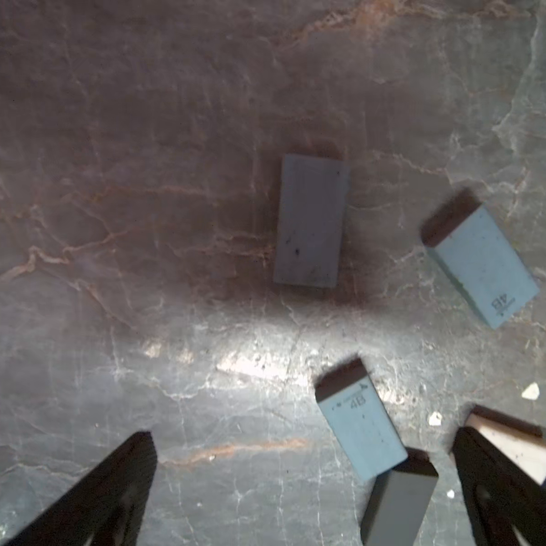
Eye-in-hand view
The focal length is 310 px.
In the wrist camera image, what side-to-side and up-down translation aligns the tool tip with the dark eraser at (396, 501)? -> 1.7 in right; 2.6 in down
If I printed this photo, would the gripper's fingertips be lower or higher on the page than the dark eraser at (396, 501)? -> higher
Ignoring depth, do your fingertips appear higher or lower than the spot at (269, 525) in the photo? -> higher
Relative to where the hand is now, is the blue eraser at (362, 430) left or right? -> right
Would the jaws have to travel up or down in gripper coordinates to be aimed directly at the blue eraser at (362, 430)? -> down
